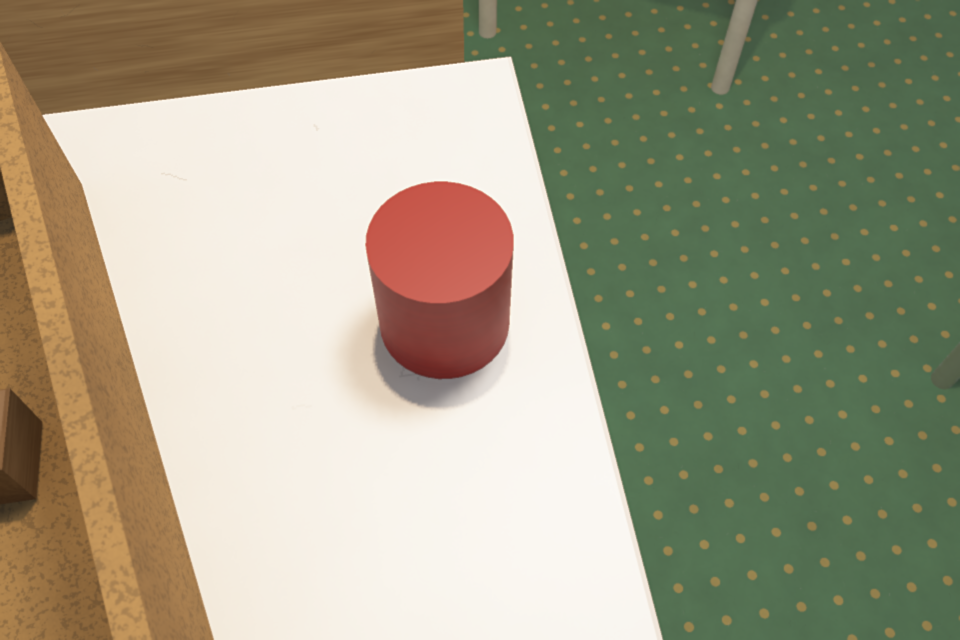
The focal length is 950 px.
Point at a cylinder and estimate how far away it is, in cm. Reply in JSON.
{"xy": [441, 277], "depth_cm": 28.1}
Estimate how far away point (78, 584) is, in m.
0.281
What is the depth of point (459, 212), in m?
0.293
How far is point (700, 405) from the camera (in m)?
1.196
